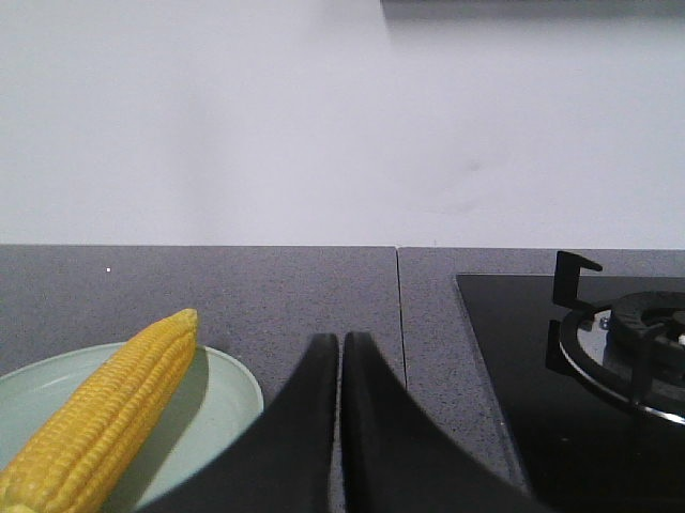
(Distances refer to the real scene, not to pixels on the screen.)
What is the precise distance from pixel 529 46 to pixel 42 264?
0.601 meters

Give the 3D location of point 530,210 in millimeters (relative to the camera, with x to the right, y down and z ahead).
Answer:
(220, -38, 636)

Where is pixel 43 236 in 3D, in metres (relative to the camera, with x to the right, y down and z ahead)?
(-0.393, -0.007, 0.693)

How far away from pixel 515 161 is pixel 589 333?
0.806 ft

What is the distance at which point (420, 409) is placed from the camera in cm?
8.7

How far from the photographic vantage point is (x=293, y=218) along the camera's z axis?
65.9 cm

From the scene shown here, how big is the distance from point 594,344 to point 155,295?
0.406 m

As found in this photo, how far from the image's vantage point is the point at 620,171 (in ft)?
1.970

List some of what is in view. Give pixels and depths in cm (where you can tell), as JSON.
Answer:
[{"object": "black hob", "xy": [535, 363]}, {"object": "burner grate", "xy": [622, 343], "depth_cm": 38.6}]

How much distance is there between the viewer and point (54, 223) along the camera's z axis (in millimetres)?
685

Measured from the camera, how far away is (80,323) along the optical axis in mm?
490

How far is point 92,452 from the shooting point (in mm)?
254

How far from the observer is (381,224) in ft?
2.136

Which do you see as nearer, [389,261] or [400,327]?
[400,327]

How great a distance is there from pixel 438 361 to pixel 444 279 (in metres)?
0.170

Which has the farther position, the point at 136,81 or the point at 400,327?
the point at 136,81

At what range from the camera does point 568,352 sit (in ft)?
1.318
